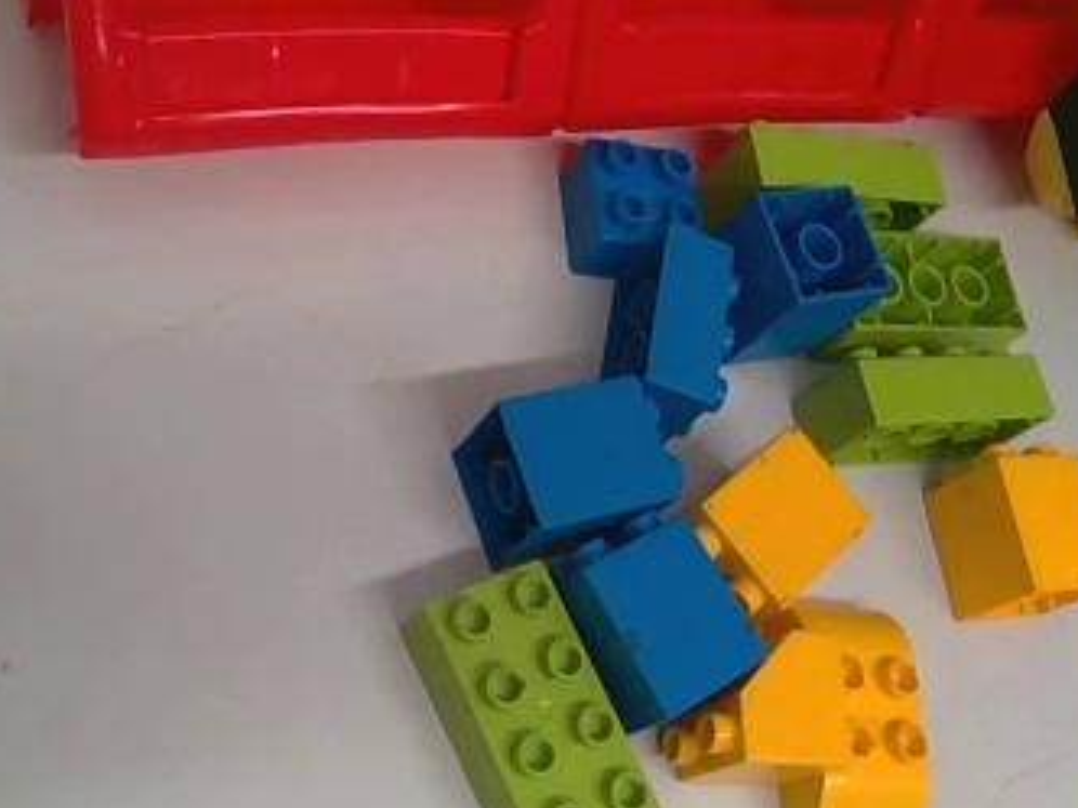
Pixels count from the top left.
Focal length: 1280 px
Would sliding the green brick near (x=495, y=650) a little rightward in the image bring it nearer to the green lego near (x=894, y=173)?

yes

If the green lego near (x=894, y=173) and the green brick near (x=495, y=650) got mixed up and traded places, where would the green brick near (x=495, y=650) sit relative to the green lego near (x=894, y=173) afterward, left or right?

right

